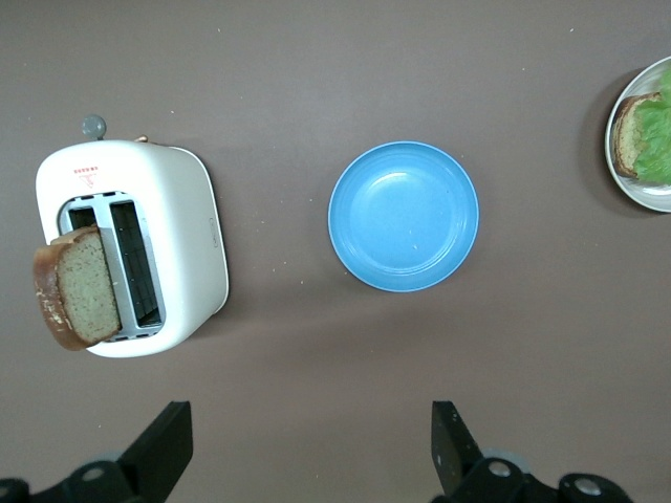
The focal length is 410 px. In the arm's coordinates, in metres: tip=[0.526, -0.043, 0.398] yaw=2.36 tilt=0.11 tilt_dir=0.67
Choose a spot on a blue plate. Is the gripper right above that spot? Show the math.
Blue plate: at (404, 214)
Where the gripper would land: (334, 245)
Offset right in the image ≈ 0.094 m
Offset up in the image ≈ 0.039 m
Image right, in the arm's axes = (cos(yaw), sin(yaw)) = (cos(2.36), sin(2.36)) = (-0.710, 0.704)
Image up, in the arm's axes = (-sin(yaw), cos(yaw)) = (-0.704, -0.710)
Move = offset right * image right + offset up * image up = 0.094 * (-0.710, 0.704) + 0.039 * (-0.704, -0.710) = (-0.094, 0.038) m
Goal = tip + move = (0.526, -0.043) + (-0.094, 0.038) = (0.432, -0.005) m
Length of the move = sqrt((-0.094)^2 + 0.038^2) = 0.101 m
Lined up (within 0.02 m)? 0.101 >= 0.02, so no
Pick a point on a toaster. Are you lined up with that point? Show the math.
Toaster: at (136, 246)
Where the gripper would land: (334, 245)
Offset right in the image ≈ -0.202 m
Offset up in the image ≈ 0.025 m
Image right, in the arm's axes = (cos(yaw), sin(yaw)) = (cos(2.36), sin(2.36)) = (-0.710, 0.704)
Image up, in the arm's axes = (-sin(yaw), cos(yaw)) = (-0.704, -0.710)
Move = offset right * image right + offset up * image up = -0.202 * (-0.710, 0.704) + 0.025 * (-0.704, -0.710) = (0.126, -0.160) m
Goal = tip + move = (0.526, -0.043) + (0.126, -0.160) = (0.652, -0.203) m
Length of the move = sqrt(0.126^2 + (-0.160)^2) = 0.204 m
Lined up (within 0.02 m)? 0.204 >= 0.02, so no
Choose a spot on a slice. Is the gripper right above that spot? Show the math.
Slice: at (79, 288)
Where the gripper would land: (334, 245)
Offset right in the image ≈ -0.225 m
Offset up in the image ≈ -0.002 m
Image right, in the arm's axes = (cos(yaw), sin(yaw)) = (cos(2.36), sin(2.36)) = (-0.710, 0.704)
Image up, in the arm's axes = (-sin(yaw), cos(yaw)) = (-0.704, -0.710)
Move = offset right * image right + offset up * image up = -0.225 * (-0.710, 0.704) + (-0.002) * (-0.704, -0.710) = (0.161, -0.157) m
Goal = tip + move = (0.526, -0.043) + (0.161, -0.157) = (0.687, -0.200) m
Length of the move = sqrt(0.161^2 + (-0.157)^2) = 0.225 m
Lined up (within 0.02 m)? 0.225 >= 0.02, so no
